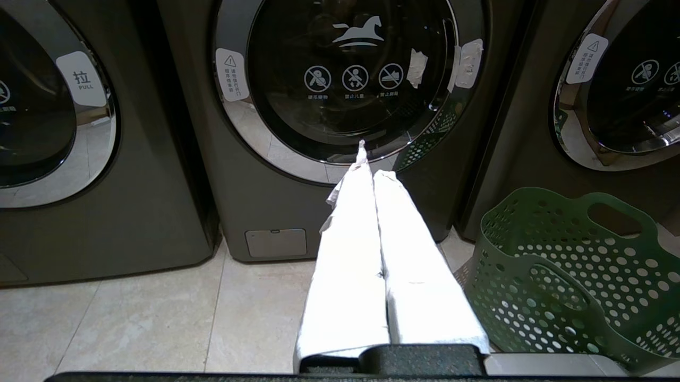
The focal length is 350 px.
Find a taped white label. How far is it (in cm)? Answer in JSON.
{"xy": [227, 57], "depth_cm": 61.4}
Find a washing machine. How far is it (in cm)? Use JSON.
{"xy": [107, 216], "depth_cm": 80.1}
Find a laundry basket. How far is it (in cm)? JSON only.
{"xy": [572, 287], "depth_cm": 59.6}
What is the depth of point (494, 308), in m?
0.793
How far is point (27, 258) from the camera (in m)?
0.833
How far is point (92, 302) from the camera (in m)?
0.884
